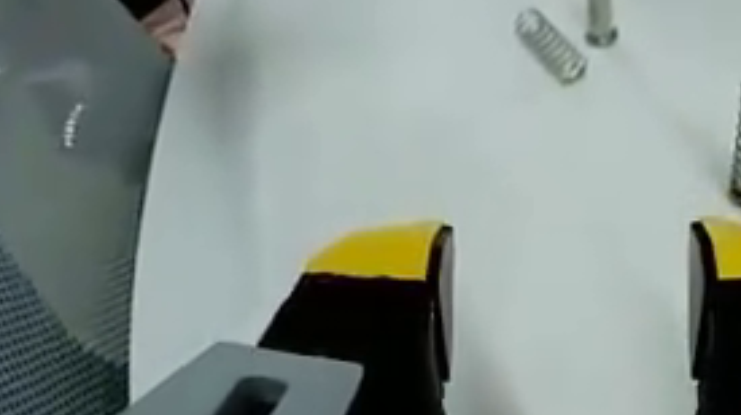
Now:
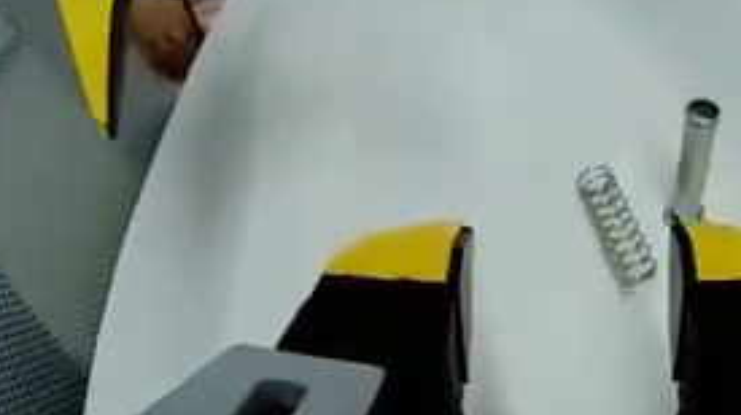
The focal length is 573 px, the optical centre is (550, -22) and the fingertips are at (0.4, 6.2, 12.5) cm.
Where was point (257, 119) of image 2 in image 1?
[251, 94]
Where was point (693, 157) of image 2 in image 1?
out of view
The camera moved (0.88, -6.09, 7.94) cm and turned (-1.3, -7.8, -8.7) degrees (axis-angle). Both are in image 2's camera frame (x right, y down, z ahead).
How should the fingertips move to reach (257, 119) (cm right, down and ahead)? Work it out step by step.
Same point in image 1: (251, 94)
Lens distortion: too large to triangulate
Depth ~ 26.5 cm
Right of the camera ~ -15.3 cm
Down from the camera ~ 7.4 cm
Offset = (right, down, depth) - fingertips = (-15.3, 7.4, 26.5) - (0.4, 6.2, 12.5) = (-15.7, 1.2, 14.0) cm
Is that point where the fingertips would close? no
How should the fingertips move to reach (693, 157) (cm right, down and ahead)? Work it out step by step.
Same point in image 1: out of view, so can't triangulate
Depth ~ 18.5 cm
Right of the camera ~ 4.9 cm
Down from the camera ~ 6.1 cm
Offset = (right, down, depth) - fingertips = (4.9, 6.1, 18.5) - (0.4, 6.2, 12.5) = (4.5, -0.1, 6.0) cm
Is that point where the fingertips would close? no
